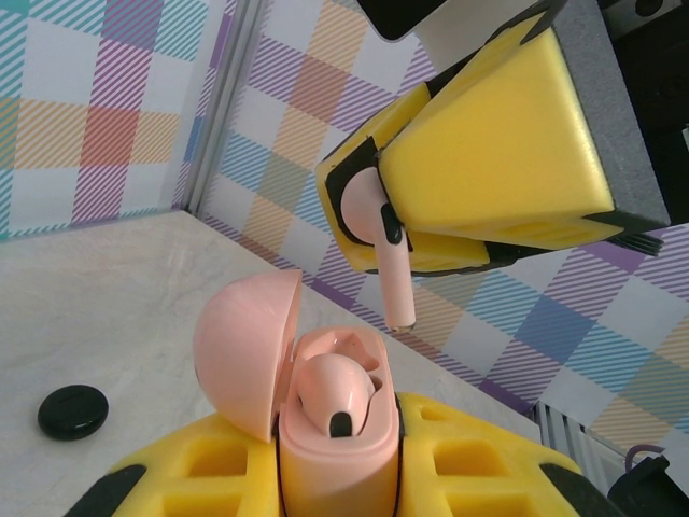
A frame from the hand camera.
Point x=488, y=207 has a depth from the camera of 7.4 cm.
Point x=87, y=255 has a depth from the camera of 55.3 cm.
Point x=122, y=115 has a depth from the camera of 61.6 cm.
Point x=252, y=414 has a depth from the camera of 6.3 cm.
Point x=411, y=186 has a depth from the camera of 7.4 cm.
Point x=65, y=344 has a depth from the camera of 41.3 cm.
